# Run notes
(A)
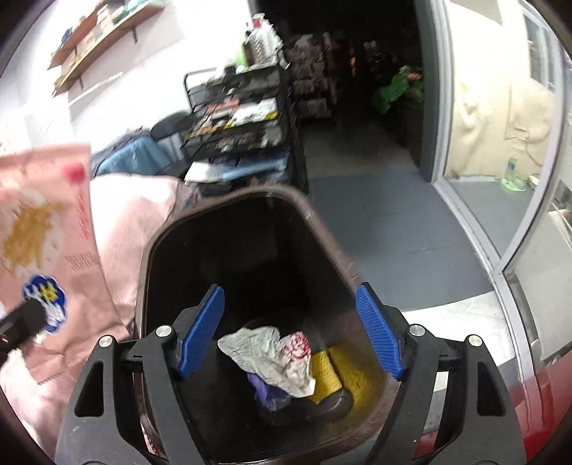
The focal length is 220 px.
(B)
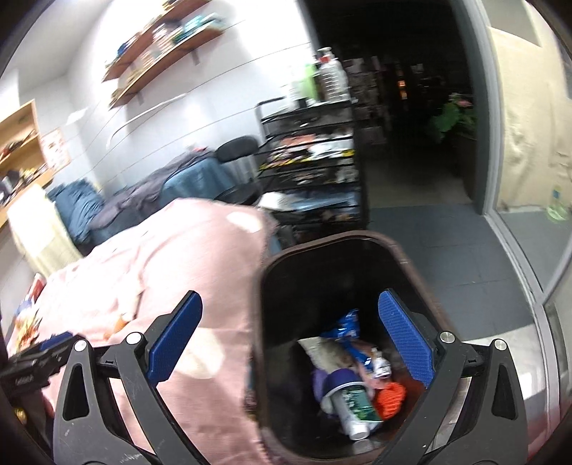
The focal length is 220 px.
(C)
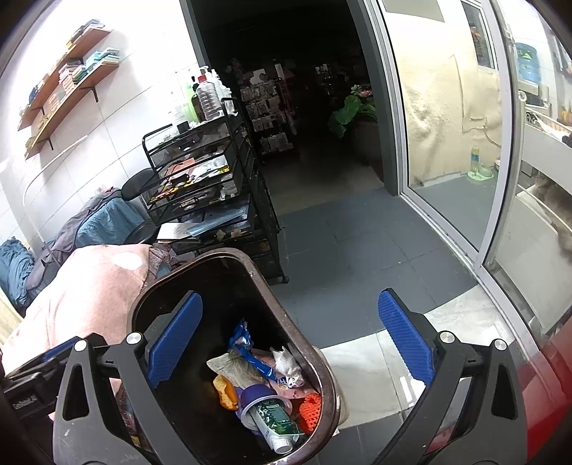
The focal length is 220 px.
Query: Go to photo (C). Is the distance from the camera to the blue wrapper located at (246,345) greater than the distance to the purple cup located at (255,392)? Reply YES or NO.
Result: YES
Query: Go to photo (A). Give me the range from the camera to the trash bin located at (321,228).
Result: 21.9 cm
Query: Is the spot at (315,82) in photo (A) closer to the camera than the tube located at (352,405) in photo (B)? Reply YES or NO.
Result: NO
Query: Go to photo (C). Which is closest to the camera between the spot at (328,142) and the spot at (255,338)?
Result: The spot at (255,338)
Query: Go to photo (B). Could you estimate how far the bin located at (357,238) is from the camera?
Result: 32.9 cm
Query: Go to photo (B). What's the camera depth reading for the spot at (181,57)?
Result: 102.5 cm
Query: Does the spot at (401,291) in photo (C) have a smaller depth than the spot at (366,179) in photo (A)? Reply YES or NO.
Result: YES
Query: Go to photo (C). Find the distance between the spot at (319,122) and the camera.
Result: 301.0 cm
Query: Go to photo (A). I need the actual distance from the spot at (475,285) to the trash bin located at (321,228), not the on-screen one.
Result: 98.5 cm
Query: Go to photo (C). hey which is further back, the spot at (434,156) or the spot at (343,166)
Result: The spot at (343,166)
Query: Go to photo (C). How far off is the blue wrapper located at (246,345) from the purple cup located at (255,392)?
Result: 9.2 cm
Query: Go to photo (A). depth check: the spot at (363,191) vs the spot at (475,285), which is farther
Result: The spot at (363,191)
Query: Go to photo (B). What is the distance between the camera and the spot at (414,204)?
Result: 148.7 cm
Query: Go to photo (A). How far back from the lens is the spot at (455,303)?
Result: 68.7 cm
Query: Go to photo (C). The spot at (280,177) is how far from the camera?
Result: 236.5 cm
